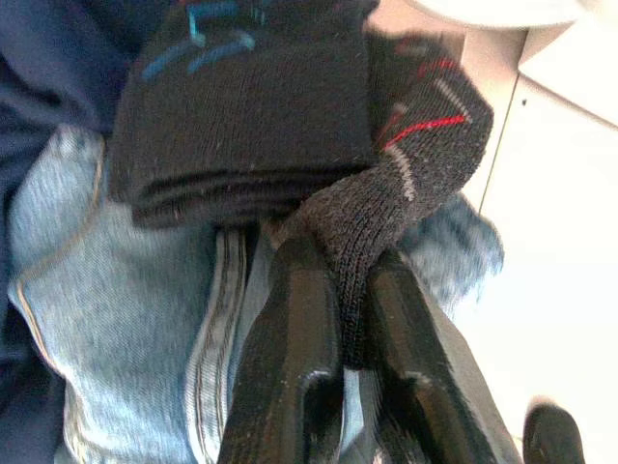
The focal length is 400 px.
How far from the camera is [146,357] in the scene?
0.381 ft

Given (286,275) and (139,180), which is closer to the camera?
(286,275)

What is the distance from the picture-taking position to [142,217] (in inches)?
4.48

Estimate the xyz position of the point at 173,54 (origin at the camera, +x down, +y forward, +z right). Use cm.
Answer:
(-5.3, 11.9, -4.2)

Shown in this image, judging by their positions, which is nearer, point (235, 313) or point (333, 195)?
point (333, 195)

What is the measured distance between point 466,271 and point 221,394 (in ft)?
0.258

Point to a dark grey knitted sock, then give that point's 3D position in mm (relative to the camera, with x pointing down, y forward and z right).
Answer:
(416,174), at (-13, 91, 24)

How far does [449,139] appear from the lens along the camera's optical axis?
0.319ft

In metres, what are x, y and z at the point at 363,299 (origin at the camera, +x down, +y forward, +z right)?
(0.013, 0.075, 0.010)

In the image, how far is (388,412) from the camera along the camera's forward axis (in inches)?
2.46

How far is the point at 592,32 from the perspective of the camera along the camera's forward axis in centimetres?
48.9

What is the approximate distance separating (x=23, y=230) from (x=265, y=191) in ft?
0.311

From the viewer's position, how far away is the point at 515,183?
0.565 meters

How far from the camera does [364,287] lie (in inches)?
2.98

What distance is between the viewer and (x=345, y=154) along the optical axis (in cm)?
9.6

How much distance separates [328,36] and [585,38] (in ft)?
1.785

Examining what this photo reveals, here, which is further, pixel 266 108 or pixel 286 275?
pixel 266 108

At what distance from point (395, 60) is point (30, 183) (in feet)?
0.432

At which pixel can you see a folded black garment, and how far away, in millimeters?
(251, 106), 105 millimeters
